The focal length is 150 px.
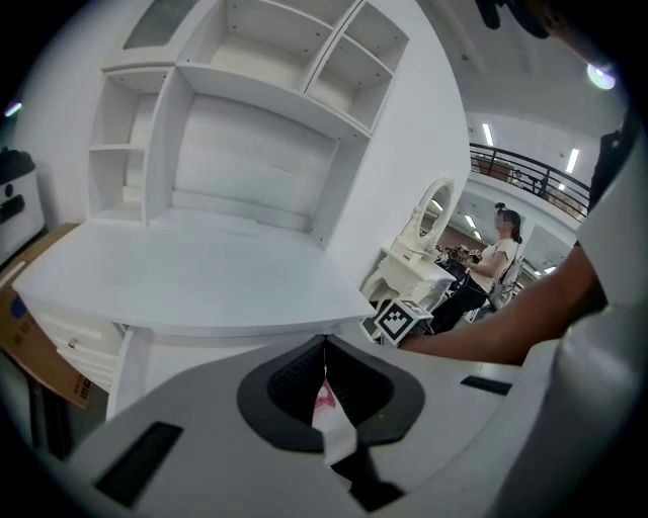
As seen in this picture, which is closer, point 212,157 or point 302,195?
point 212,157

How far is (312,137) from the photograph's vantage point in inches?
23.73

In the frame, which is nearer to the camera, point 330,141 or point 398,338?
point 398,338

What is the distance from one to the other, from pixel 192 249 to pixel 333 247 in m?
0.793

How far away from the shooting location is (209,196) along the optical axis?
551 mm

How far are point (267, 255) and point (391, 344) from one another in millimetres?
416

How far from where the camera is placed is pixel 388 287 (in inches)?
57.79

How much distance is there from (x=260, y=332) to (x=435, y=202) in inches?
74.28

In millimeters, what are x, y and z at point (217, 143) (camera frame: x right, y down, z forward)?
(-437, -485, 464)

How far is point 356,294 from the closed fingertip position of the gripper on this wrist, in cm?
37.7

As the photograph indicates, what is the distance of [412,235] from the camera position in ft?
4.202

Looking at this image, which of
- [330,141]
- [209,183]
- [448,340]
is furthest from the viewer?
[330,141]

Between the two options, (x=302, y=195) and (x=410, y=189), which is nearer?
(x=302, y=195)

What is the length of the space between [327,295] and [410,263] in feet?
3.171

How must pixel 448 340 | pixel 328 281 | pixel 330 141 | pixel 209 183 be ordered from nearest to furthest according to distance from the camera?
pixel 448 340 < pixel 328 281 < pixel 209 183 < pixel 330 141

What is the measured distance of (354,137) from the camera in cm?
52.1

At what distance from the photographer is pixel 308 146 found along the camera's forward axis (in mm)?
621

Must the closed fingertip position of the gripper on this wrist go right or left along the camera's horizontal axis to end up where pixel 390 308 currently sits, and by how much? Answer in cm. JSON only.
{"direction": "right", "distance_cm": 12.3}

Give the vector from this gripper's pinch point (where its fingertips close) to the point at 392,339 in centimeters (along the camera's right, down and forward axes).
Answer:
(11.5, 8.8, 13.1)

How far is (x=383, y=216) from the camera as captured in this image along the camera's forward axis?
1.063 meters

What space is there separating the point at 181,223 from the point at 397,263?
131.5 cm

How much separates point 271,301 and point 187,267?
22.1cm

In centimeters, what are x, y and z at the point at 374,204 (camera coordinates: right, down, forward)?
(34.4, -37.5, 97.1)

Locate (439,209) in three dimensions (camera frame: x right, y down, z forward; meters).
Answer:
(1.281, -0.555, 1.397)

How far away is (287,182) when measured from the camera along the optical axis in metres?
0.679

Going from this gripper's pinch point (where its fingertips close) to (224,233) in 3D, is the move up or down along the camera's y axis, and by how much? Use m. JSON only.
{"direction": "up", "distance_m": 0.150}

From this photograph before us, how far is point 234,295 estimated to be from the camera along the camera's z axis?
28.8cm
